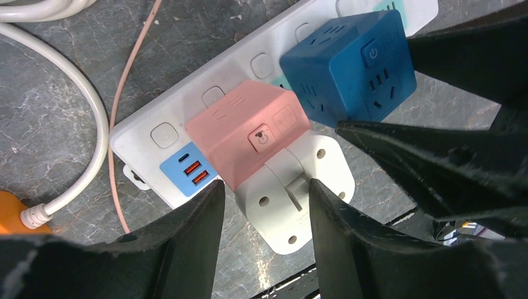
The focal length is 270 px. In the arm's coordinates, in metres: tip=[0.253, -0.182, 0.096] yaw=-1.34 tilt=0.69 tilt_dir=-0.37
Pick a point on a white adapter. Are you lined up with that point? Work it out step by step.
White adapter: at (272, 193)
Going straight down, the gripper lands at: (264, 184)
Offset right in the picture ~ -0.001 m
Offset up in the picture ~ 0.000 m
Picture right, in the arm's axes = (cos(yaw), sin(yaw)) = (cos(-1.34), sin(-1.34)) = (0.229, -0.973)
Picture up, in the arm's axes = (-sin(yaw), cos(yaw)) = (0.973, 0.229)
Move = offset right * picture right + offset up * picture up = -0.001 * (0.229, -0.973) + 0.000 * (0.973, 0.229) = (0.000, 0.001) m
Goal = tip + move = (0.253, -0.182) + (0.000, 0.001) = (0.253, -0.181) m
Distance to move = sqrt(0.000**2 + 0.001**2) = 0.001 m
Lined up (within 0.02 m)? 0.001 < 0.02, so yes
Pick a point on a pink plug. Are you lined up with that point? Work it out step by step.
Pink plug: at (253, 121)
Going straight down, the gripper lands at: (264, 184)
Offset right in the picture ~ -0.004 m
Offset up in the picture ~ 0.035 m
Picture right, in the arm's axes = (cos(yaw), sin(yaw)) = (cos(-1.34), sin(-1.34)) = (0.229, -0.973)
Picture up, in the arm's axes = (-sin(yaw), cos(yaw)) = (0.973, 0.229)
Move = offset right * picture right + offset up * picture up = -0.004 * (0.229, -0.973) + 0.035 * (0.973, 0.229) = (0.033, 0.012) m
Goal = tip + move = (0.253, -0.182) + (0.033, 0.012) = (0.286, -0.170) m
Distance to move = sqrt(0.033**2 + 0.012**2) = 0.035 m
Lined up (within 0.02 m)? 0.035 >= 0.02, so no
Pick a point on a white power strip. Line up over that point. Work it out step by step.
White power strip: at (248, 61)
Going straight down, the gripper lands at: (264, 184)
Offset right in the picture ~ 0.017 m (as if seen from straight overhead; perspective puts the point's pixel left of the landing spot)
Offset up in the picture ~ 0.064 m
Picture right, in the arm's axes = (cos(yaw), sin(yaw)) = (cos(-1.34), sin(-1.34)) = (0.229, -0.973)
Picture up, in the arm's axes = (-sin(yaw), cos(yaw)) = (0.973, 0.229)
Move = offset right * picture right + offset up * picture up = 0.017 * (0.229, -0.973) + 0.064 * (0.973, 0.229) = (0.066, -0.002) m
Goal = tip + move = (0.253, -0.182) + (0.066, -0.002) = (0.319, -0.184) m
Distance to move = sqrt(0.066**2 + (-0.002)**2) = 0.066 m
Lined up already (within 0.02 m)? 0.066 >= 0.02, so no
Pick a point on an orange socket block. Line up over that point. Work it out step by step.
Orange socket block: at (14, 223)
Going straight down, the gripper lands at: (264, 184)
Offset right in the picture ~ -0.137 m
Offset up in the picture ~ -0.028 m
Picture right, in the arm's axes = (cos(yaw), sin(yaw)) = (cos(-1.34), sin(-1.34)) = (0.229, -0.973)
Picture up, in the arm's axes = (-sin(yaw), cos(yaw)) = (0.973, 0.229)
Move = offset right * picture right + offset up * picture up = -0.137 * (0.229, -0.973) + (-0.028) * (0.973, 0.229) = (-0.059, 0.127) m
Goal = tip + move = (0.253, -0.182) + (-0.059, 0.127) = (0.194, -0.055) m
Distance to move = sqrt((-0.059)**2 + 0.127**2) = 0.140 m
Lined up already (within 0.02 m)? 0.140 >= 0.02, so no
